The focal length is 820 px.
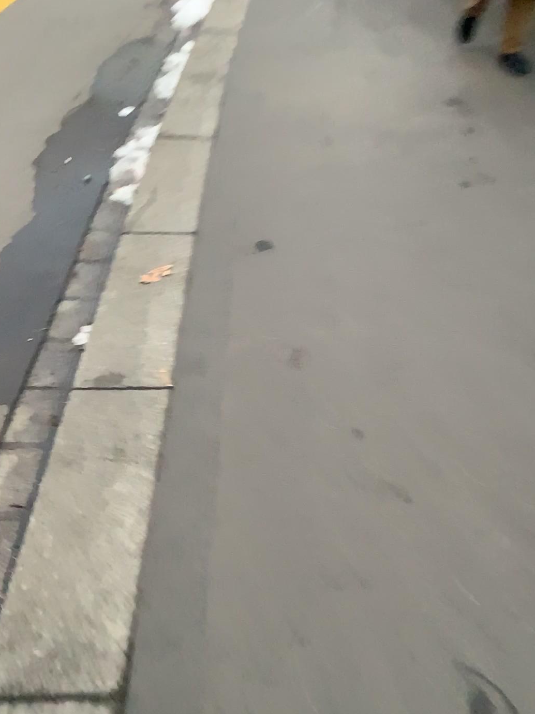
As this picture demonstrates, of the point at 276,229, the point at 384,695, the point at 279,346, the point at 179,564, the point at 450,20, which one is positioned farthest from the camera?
the point at 450,20

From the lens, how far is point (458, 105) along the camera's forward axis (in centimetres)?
360

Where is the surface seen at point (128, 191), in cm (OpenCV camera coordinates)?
(-53, -63, 310)

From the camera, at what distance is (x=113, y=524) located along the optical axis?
5.57 ft

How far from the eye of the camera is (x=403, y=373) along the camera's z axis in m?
2.07

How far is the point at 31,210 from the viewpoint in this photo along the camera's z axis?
3.02 metres

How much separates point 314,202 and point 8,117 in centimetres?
176

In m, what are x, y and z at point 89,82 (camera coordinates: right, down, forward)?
(-0.92, -1.42, 4.20)

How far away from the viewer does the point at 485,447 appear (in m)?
1.85

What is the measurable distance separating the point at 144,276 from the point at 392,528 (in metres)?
1.18

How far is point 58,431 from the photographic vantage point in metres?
1.94

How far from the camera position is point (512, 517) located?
168 cm

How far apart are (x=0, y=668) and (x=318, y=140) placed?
7.88ft

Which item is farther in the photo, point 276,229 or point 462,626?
point 276,229

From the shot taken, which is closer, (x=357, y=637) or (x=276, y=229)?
(x=357, y=637)

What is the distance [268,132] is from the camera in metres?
3.36

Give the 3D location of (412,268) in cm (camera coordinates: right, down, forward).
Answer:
(44, -27, 248)

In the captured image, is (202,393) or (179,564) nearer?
(179,564)

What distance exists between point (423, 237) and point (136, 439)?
1.24m

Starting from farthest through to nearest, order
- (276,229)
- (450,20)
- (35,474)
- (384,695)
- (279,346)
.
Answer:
1. (450,20)
2. (276,229)
3. (279,346)
4. (35,474)
5. (384,695)

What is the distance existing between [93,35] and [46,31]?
29 centimetres

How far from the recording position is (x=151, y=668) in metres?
1.44

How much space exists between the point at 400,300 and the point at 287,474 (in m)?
0.77
